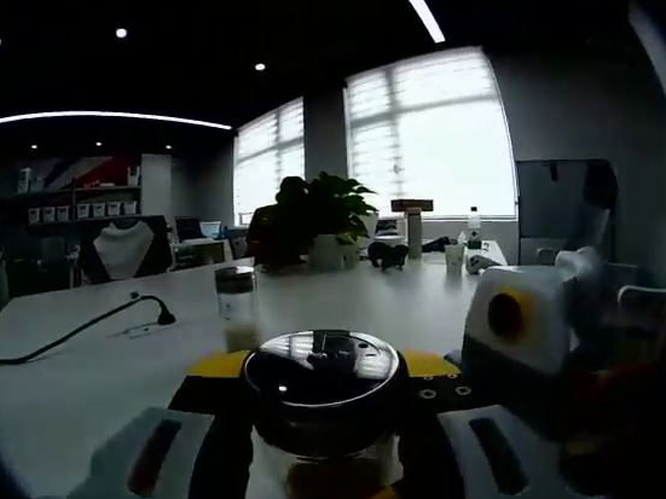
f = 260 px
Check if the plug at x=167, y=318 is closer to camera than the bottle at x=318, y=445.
no
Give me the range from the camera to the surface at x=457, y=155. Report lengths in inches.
Maybe 81.5 inches.
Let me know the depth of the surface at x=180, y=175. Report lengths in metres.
The surface at x=180, y=175 sits about 4.477 metres away.
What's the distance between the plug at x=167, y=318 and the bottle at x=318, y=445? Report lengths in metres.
I'd say 0.452 metres.
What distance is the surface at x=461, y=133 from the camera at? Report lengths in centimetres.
That's 200.4 centimetres.
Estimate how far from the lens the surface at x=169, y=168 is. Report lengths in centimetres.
Roughly 425.6 centimetres from the viewpoint.
